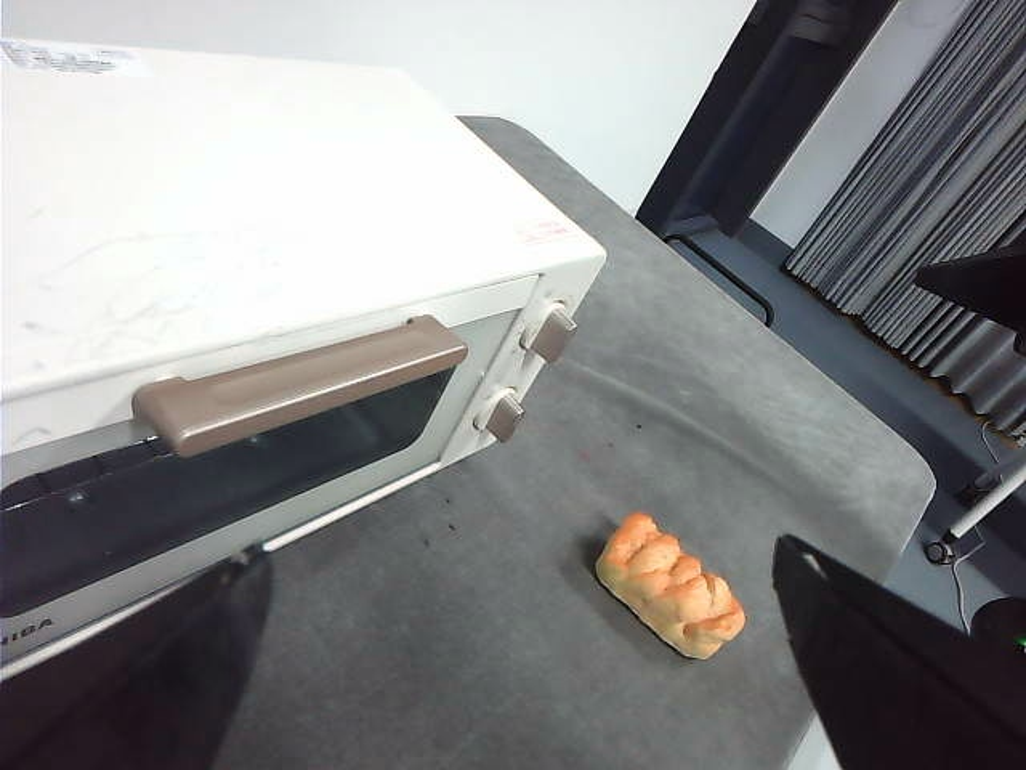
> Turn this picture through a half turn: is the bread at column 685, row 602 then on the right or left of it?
left
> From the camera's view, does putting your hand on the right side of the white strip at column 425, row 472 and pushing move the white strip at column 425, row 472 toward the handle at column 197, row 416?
yes
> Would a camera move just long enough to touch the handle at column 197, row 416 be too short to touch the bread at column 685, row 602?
yes
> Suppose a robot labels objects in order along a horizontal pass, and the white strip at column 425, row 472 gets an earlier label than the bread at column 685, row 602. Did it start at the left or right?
left
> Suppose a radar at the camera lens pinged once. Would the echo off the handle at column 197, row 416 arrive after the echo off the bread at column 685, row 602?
no
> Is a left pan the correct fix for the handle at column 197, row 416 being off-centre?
yes
